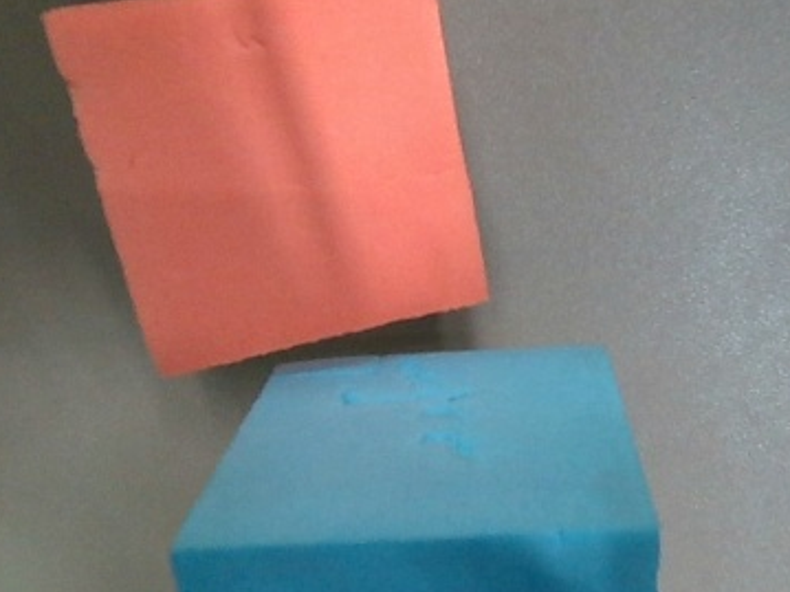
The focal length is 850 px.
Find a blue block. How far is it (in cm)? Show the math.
Location: (417, 549)
Endpoints: (174, 568), (654, 568)
Size in the image = 654 - 174 = 480 px
True size ~ 5.8 cm
Depth = focal length * true size / size in the image = 850 * 5.8 / 480 = 10.3 cm
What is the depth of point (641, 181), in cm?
21.3
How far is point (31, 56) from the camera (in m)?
0.195
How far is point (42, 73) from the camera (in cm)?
19.7
